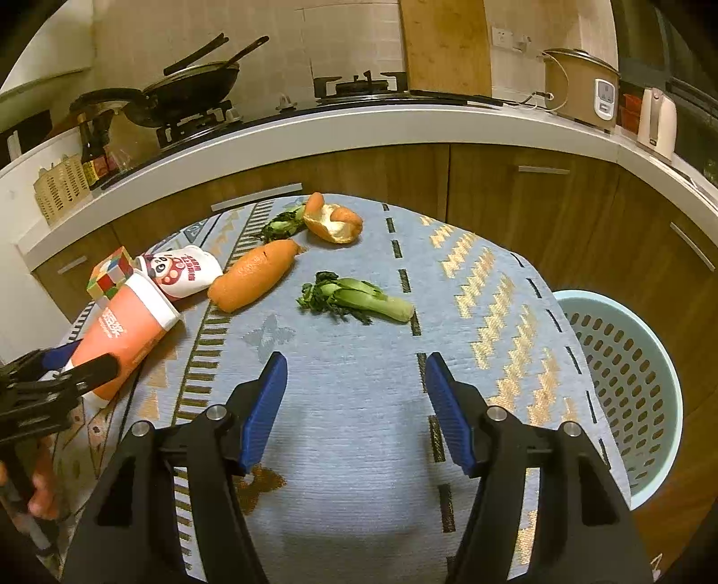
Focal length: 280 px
What is the direct line distance between the wok at (189, 95) and the white panda-print cup at (184, 270)? [centimeters] Answer in a sentence. The wok at (189, 95) and the white panda-print cup at (184, 270) sit about 47.6 centimetres from each other.
What is the direct line distance between pixel (474, 214) and pixel (546, 219)? [centimeters] Answer in a sentence. Pixel (474, 214) and pixel (546, 219) sit about 19.4 centimetres from each other.
What is the direct line distance between pixel (573, 350) and pixel (374, 289)? [centimeters] Answer in a sentence. Pixel (573, 350) and pixel (374, 289) sit about 16.6 centimetres from each other.
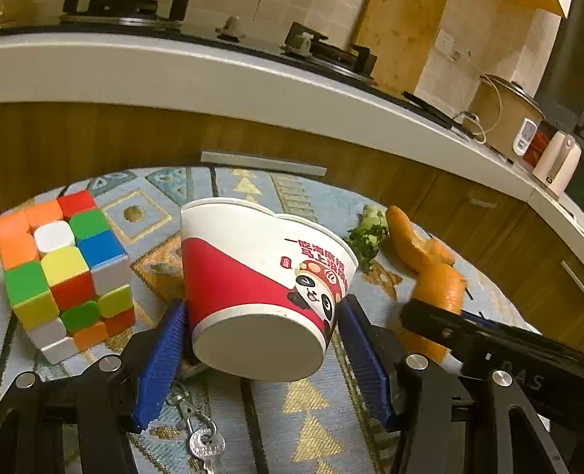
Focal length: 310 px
What is the direct line distance between pixel (61, 320) and the cube at (64, 271)? [centimeters] Answer in a sentence. Pixel (61, 320) and the cube at (64, 271) sit about 2.5 centimetres from each other.
What is the direct line distance between pixel (191, 410) and the cup at (261, 291)? [centimeters] Answer in a sentence. Pixel (191, 410) and the cup at (261, 291) sit about 7.8 centimetres from each other.
What is the direct line distance between pixel (264, 105) and pixel (494, 172)? [centimeters] Answer in a sentence. Pixel (264, 105) and pixel (494, 172) sit about 47.1 centimetres from each other.
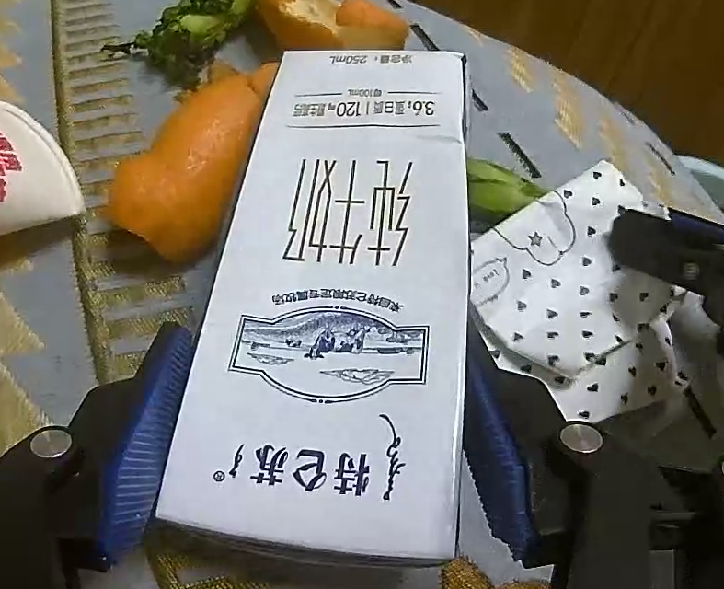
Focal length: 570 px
What is the direct line distance between pixel (374, 351) and the milk carton at (333, 291)? [centimeters] Answer in a sentence. Pixel (374, 351) and the milk carton at (333, 291) sit about 1.6 centimetres from each other.
What is the direct line distance between pixel (78, 303) and the heart-print paper at (568, 291)? [centimeters] Answer in a sentence. Pixel (78, 303) and the heart-print paper at (568, 291) sit about 14.8 centimetres from each other.
What is the direct line distance between pixel (534, 26) and pixel (625, 540)? [centimeters] Answer in a sentence. Pixel (534, 26) and pixel (625, 540) sit about 60.4 centimetres from each other.
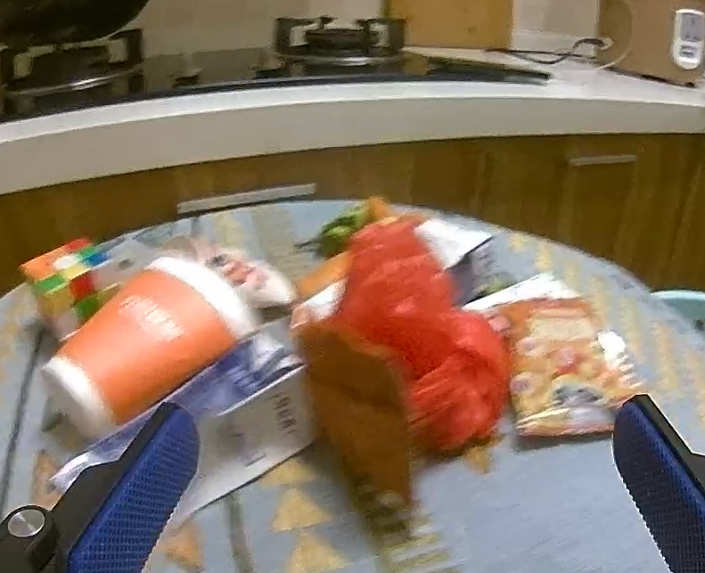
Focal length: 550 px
What is the direct line distance between pixel (287, 516) and pixel (189, 153)? [centimeters] Answer in a sentence. Pixel (287, 516) and pixel (189, 153) sit about 35.2 centimetres from each other.
What is the direct line distance between the orange paper cup at (150, 346) and the snack packet at (564, 364)? [centimeters] Answer in a sentence. The orange paper cup at (150, 346) and the snack packet at (564, 364) sit about 22.8 centimetres from each other.
What is the direct line distance between pixel (98, 14) and pixel (355, 468)? [centimeters] Answer in a sentence. Pixel (98, 14) and pixel (355, 468) sit about 63.6 centimetres from each other.
